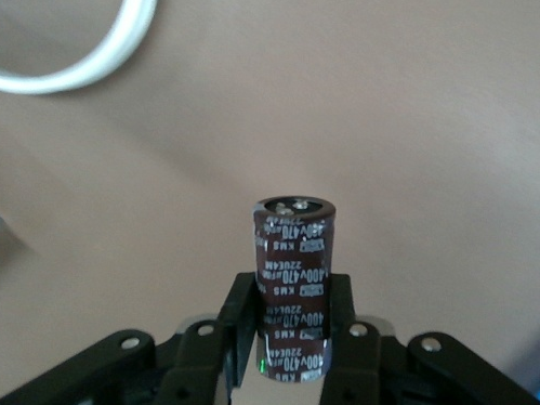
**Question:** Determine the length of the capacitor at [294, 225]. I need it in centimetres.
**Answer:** Roughly 6.5 centimetres

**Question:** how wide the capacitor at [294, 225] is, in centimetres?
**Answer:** Roughly 2.5 centimetres

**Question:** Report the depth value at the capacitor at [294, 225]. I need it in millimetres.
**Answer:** Roughly 136 millimetres

